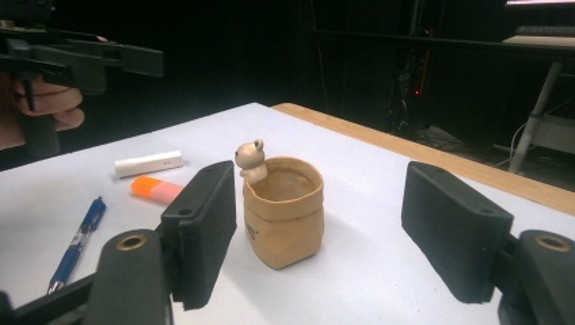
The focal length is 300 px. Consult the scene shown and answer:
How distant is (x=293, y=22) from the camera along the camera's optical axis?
58.69 inches

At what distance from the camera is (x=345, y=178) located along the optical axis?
0.402 metres

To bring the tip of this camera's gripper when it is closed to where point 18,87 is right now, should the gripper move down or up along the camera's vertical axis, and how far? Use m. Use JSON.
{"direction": "up", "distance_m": 0.068}

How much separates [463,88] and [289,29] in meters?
1.095

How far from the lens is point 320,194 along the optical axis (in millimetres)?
246

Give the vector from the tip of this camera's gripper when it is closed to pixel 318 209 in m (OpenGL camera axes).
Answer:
(0.016, -0.033, -0.137)

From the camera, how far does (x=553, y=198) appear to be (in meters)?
0.378

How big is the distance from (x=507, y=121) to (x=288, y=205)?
5.974 ft

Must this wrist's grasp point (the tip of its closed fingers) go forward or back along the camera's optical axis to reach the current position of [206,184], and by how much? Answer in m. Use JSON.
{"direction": "back", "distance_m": 0.040}

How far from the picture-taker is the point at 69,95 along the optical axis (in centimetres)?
26.7

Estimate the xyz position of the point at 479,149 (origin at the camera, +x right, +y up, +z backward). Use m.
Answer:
(1.122, 0.076, -1.719)

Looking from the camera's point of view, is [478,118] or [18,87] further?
[478,118]

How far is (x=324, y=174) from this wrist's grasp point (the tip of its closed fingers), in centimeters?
30.4

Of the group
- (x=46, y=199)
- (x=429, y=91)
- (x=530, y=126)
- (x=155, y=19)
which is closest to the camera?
(x=46, y=199)

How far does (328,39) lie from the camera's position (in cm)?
148.5

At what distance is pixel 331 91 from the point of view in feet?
5.284

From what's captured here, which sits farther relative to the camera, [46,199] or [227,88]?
[227,88]

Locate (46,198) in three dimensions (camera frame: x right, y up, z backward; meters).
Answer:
(-0.309, -0.046, -0.374)

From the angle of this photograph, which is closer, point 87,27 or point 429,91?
point 87,27

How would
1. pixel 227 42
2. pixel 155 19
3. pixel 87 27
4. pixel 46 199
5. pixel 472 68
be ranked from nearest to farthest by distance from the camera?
pixel 46 199 → pixel 87 27 → pixel 155 19 → pixel 227 42 → pixel 472 68

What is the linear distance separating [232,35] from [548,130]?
4.953 feet

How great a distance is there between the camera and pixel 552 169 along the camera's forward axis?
1.644 m

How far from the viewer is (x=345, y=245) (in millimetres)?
292

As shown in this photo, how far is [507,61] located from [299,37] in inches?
41.38

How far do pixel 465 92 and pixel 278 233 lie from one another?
74.56 inches

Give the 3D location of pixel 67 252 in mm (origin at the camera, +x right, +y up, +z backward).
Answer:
(-210, -86, -277)

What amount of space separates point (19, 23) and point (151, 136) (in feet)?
1.031
